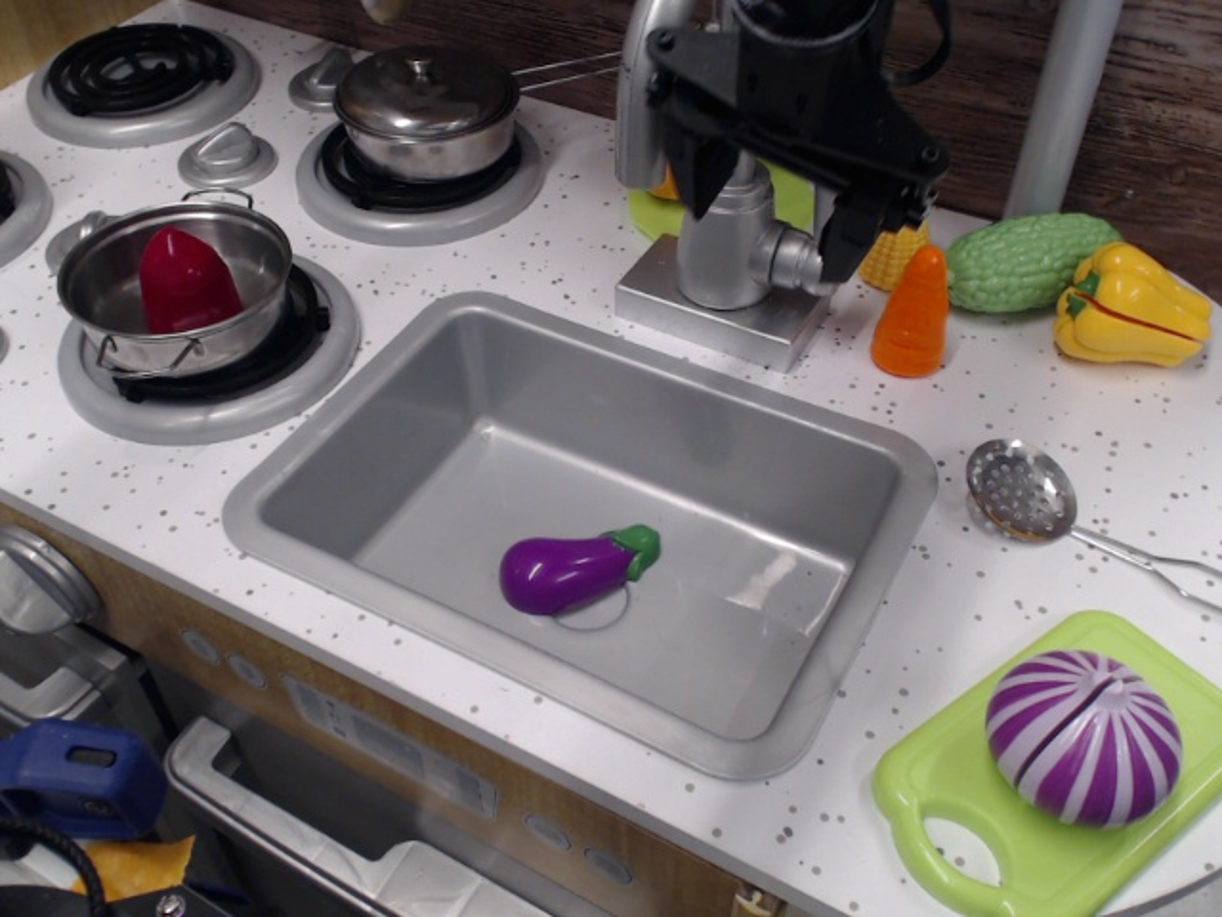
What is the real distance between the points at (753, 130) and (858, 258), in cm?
5.3
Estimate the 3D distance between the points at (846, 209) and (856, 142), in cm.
2.1
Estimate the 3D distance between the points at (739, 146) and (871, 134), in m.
0.048
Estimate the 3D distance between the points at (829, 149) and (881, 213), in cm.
2.5
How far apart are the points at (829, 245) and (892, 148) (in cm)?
4.3
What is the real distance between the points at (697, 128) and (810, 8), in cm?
7.9
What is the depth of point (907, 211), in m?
0.353
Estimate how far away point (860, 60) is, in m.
0.339
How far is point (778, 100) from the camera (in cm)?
33.4
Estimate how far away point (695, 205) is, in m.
0.405
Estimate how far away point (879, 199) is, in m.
0.350
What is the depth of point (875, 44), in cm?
34.5
